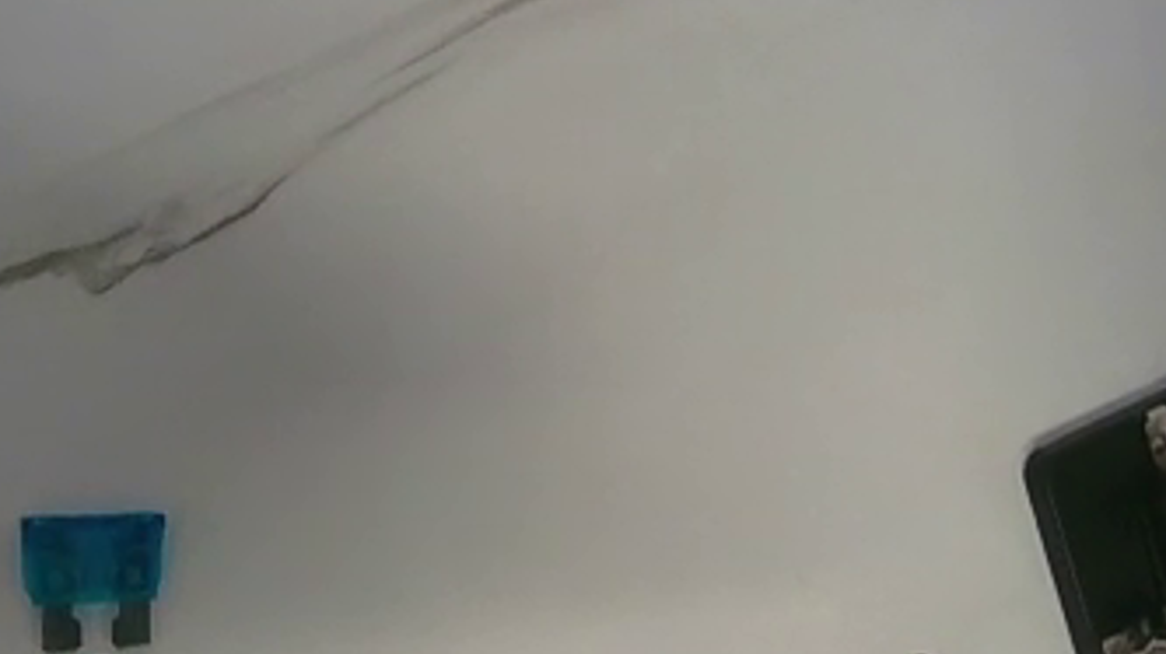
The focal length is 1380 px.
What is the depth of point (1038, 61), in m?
0.253
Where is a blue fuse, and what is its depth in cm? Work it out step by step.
Position in the image: (78, 561)
Opposite edges: (26, 585), (159, 580)
Apparent size = √((159 − 26)² + (585 − 580)²) = 133 px
Real size ≈ 1.7 cm
Distance from the camera = focal length × real size ÷ apparent size = 1380 × 1.7 ÷ 133 = 17.6 cm
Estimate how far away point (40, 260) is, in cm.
18.5
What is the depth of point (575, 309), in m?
0.216
